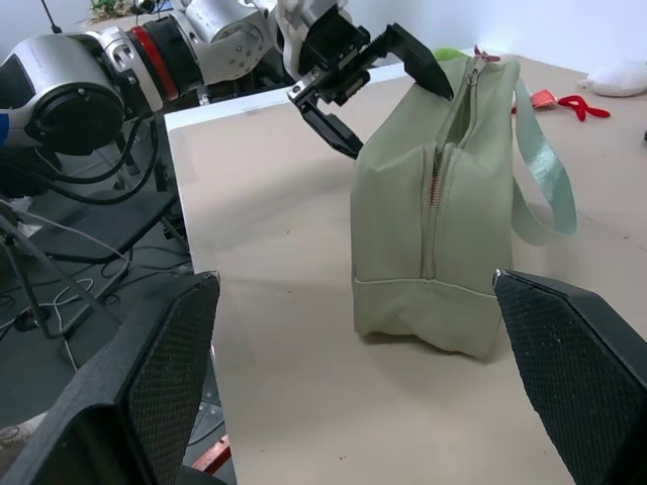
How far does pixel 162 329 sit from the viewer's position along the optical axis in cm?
6.8

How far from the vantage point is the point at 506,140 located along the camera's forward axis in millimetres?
226

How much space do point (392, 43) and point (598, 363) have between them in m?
0.29

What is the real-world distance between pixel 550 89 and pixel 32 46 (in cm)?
74.0

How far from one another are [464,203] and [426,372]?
130 mm

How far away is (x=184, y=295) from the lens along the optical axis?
78mm

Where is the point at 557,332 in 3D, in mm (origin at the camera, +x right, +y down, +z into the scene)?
(44, 17, 76)

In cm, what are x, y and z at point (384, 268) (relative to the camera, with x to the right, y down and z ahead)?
(3.8, 1.5, 24.2)

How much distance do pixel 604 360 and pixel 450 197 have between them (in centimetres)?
15.8

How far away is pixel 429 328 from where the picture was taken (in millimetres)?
268

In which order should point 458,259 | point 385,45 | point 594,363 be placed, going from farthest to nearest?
point 385,45 > point 458,259 > point 594,363

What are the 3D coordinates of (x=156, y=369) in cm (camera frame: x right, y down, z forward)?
(-2.7, 2.0, 6.5)

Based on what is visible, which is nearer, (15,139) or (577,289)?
(577,289)

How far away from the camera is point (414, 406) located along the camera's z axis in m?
0.26

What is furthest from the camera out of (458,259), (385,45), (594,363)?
(385,45)

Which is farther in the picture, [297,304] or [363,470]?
[297,304]

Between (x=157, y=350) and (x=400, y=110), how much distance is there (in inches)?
9.25

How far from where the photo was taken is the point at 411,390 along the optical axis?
0.887 feet

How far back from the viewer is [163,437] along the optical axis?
0.220ft

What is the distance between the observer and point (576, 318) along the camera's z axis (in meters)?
0.07

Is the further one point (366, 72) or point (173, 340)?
point (366, 72)

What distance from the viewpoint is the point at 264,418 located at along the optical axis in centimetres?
26.6

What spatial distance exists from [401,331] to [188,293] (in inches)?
8.83
